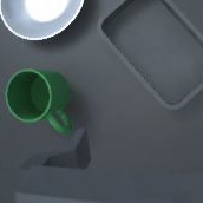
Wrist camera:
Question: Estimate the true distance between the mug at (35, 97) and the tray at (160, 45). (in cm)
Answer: 21.5 centimetres

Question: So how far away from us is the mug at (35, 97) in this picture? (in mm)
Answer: 474 millimetres

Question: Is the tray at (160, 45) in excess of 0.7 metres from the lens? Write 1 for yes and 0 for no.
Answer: 0

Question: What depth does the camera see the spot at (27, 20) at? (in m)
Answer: 0.464 metres

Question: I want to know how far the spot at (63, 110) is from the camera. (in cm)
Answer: 47.1 centimetres

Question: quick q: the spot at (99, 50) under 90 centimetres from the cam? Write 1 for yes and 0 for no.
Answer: 1

